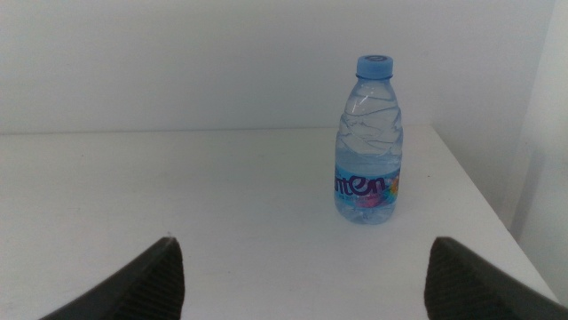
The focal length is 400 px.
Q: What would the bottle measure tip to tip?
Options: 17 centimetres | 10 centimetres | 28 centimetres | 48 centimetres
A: 17 centimetres
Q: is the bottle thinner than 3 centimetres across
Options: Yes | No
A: No
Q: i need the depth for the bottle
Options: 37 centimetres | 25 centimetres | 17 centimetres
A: 37 centimetres
